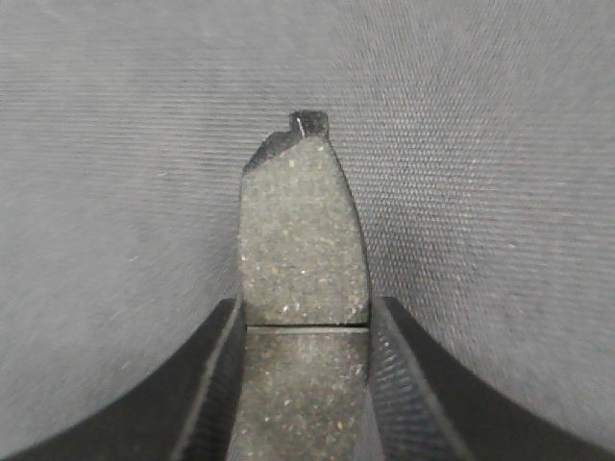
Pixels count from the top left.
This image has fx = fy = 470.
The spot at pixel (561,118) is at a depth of 16.5cm.
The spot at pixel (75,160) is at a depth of 22.2cm.
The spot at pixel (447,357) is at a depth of 8.7cm.
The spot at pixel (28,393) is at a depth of 21.3cm.
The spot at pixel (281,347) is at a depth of 12.2cm.
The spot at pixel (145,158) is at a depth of 21.1cm.
